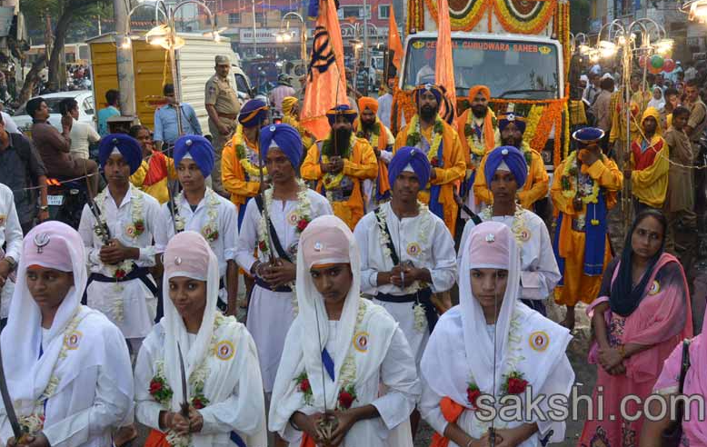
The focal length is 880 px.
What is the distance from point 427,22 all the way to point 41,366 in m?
9.16

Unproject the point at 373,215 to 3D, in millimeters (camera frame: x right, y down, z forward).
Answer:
(121, -46, 5244)

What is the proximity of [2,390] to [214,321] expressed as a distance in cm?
88

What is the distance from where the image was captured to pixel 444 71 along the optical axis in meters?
10.2

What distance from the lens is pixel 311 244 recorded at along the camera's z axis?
377cm

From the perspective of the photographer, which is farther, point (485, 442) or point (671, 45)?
point (671, 45)

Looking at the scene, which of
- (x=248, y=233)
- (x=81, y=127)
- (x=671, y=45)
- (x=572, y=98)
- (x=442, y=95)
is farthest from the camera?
(x=572, y=98)

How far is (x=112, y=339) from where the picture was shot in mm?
3690

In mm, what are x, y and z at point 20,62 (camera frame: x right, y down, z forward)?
(-16642, -8059, 43851)

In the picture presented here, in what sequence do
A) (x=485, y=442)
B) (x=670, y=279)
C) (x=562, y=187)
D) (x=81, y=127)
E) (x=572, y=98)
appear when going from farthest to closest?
1. (x=572, y=98)
2. (x=81, y=127)
3. (x=562, y=187)
4. (x=670, y=279)
5. (x=485, y=442)

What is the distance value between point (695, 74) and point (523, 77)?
16.5 meters

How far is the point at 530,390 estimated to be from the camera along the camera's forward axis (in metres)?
3.52

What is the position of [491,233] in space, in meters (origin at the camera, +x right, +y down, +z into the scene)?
(0.57, 0.04, 3.65)

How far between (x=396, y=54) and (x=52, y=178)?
7.61 metres

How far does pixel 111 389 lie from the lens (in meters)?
3.62

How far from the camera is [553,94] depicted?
1104cm

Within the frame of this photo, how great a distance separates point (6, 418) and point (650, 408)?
2.52 meters

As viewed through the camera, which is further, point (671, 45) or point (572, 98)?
point (572, 98)

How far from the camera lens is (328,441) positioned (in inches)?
139

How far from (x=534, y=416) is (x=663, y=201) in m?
7.47

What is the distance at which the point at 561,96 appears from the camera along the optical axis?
1096cm

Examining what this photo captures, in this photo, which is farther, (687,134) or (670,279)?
(687,134)

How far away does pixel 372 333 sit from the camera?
3.69m
